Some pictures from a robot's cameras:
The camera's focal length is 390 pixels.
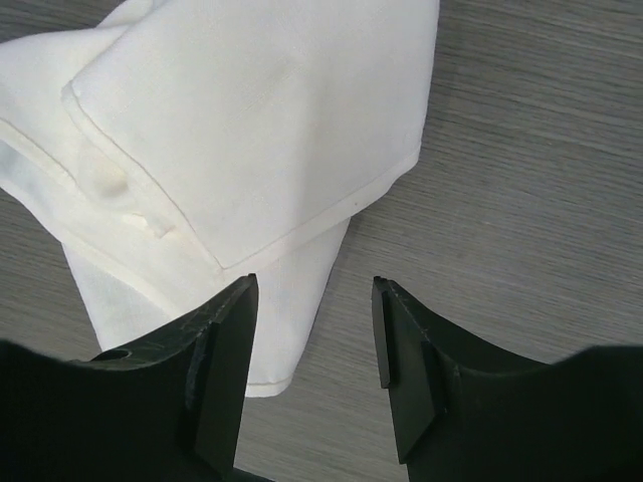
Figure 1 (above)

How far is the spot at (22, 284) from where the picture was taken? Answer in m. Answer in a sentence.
The camera is 0.284 metres from the spot at (22, 284).
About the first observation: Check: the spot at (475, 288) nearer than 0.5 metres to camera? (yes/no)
Yes.
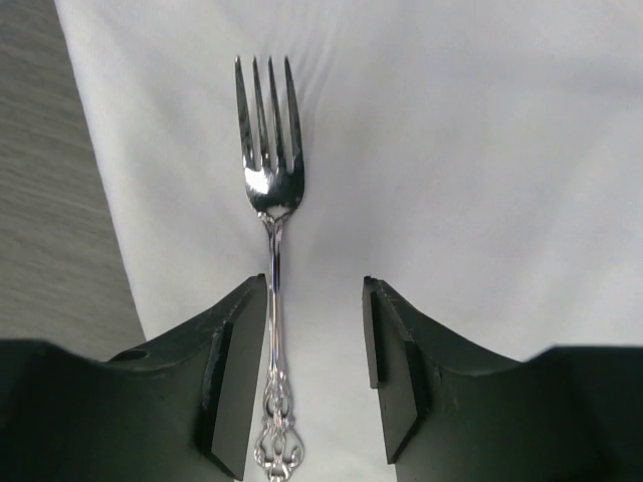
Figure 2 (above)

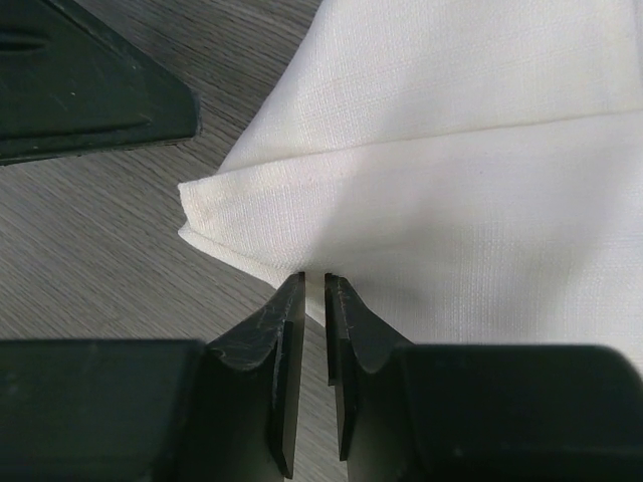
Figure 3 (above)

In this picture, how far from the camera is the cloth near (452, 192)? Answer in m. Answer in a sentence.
Its depth is about 0.127 metres.
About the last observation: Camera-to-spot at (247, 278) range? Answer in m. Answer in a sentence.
I'd say 0.170 metres.
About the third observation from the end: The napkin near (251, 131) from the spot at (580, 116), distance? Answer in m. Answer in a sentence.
They're about 0.170 metres apart.
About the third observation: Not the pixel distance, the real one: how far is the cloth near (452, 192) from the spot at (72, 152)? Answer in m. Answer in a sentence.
The distance is about 0.107 metres.
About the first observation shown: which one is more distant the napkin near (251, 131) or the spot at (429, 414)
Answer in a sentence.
The napkin near (251, 131) is the more distant one.
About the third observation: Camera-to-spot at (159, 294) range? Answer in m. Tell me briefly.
0.186 metres from the camera.
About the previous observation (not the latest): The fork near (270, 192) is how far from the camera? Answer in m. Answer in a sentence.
I'd say 0.175 metres.
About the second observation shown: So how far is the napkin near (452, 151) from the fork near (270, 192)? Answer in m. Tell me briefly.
Looks like 0.082 metres.
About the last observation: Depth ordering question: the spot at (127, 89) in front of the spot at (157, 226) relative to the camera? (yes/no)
Yes.
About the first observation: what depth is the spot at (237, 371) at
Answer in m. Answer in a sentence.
It's 0.115 metres away.
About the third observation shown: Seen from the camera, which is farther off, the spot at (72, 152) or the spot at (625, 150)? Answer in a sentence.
The spot at (625, 150) lies farther out.
